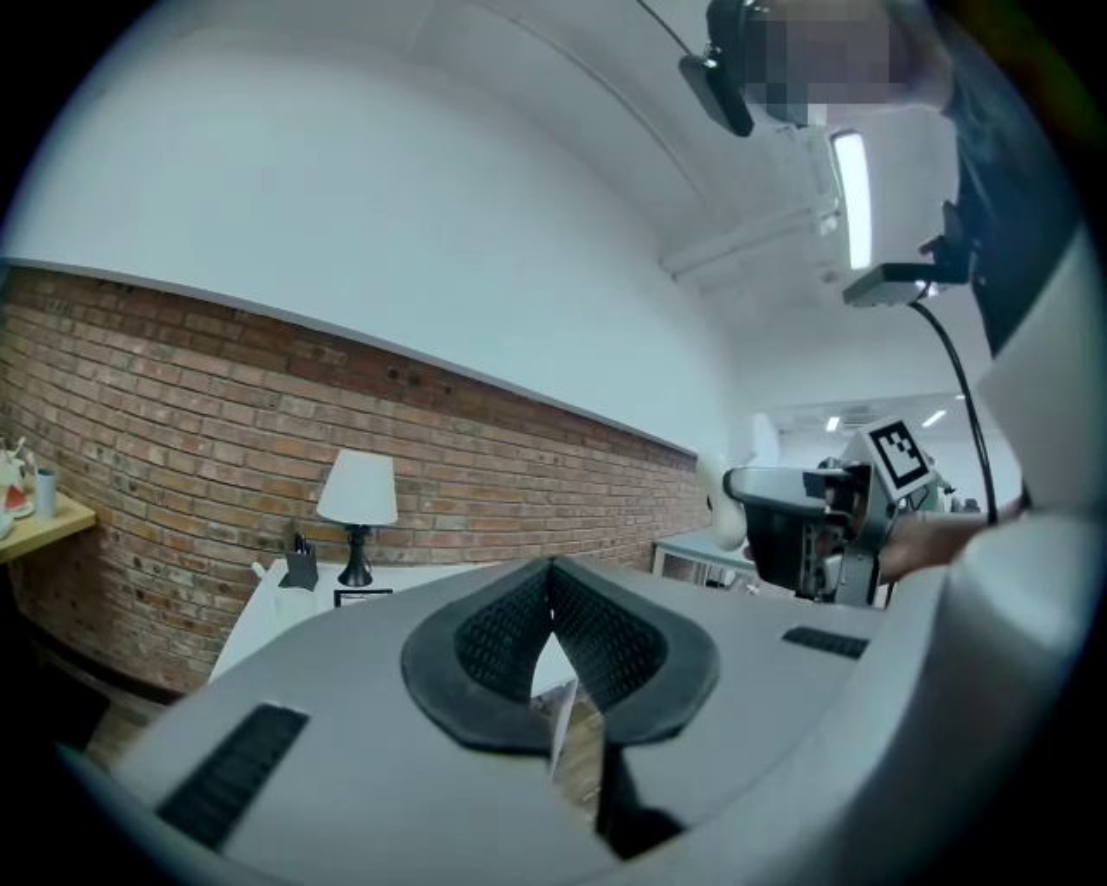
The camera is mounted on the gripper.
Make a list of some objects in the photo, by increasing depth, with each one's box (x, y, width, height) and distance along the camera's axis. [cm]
- black picture frame: [334, 588, 59, 21], 44.8 cm
- white table lamp: [317, 450, 81, 137], 53.2 cm

